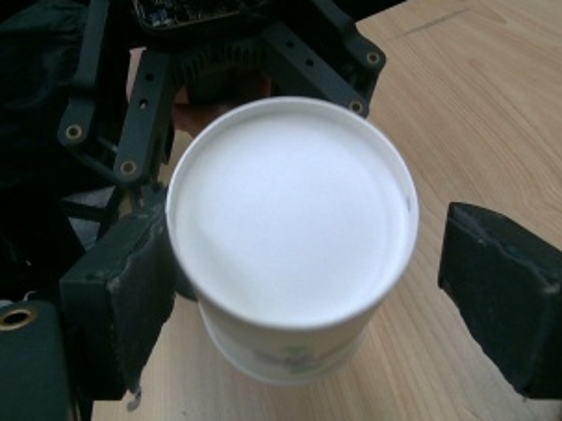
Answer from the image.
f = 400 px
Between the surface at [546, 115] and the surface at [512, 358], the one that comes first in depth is the surface at [512, 358].
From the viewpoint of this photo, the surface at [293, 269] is 9 cm away.
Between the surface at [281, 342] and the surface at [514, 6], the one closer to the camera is the surface at [281, 342].
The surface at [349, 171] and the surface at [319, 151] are 1 cm apart.
